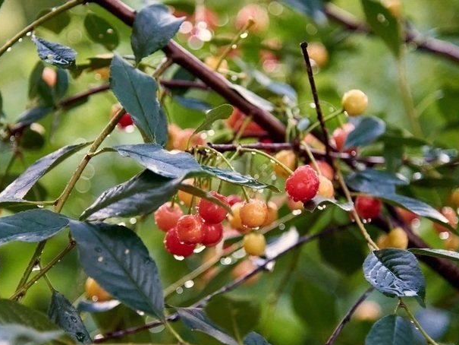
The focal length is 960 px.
Check whether the green leaf at (12,229) lies at a greater depth than point (278,123). Write 1 for yes and 0 for no. Answer: 0
Which object, point (384,264) or point (5,331), has more distance to the camera? Answer: Point (384,264)
Please report the distance between the lens and the ripe red cherry at (302,184). Give it in mm. Answer: ~497 mm
How far is point (15,232) from me, looking through this camera? Give it in mm. Answer: ~447 mm
